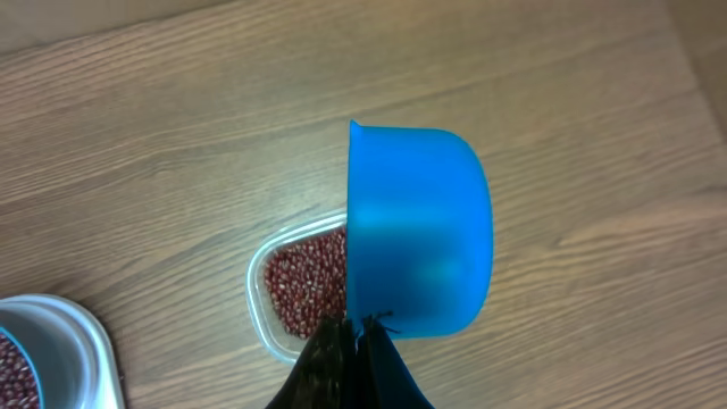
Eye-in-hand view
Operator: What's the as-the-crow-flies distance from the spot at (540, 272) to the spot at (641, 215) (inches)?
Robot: about 5.7 inches
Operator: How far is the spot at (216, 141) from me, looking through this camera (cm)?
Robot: about 39.5 centimeters
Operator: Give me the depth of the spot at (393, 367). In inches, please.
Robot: about 2.6 inches
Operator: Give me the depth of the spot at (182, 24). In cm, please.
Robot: about 41.0 centimeters
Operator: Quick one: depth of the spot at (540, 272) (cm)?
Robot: about 40.6 centimeters
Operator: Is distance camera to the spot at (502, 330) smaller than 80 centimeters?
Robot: yes
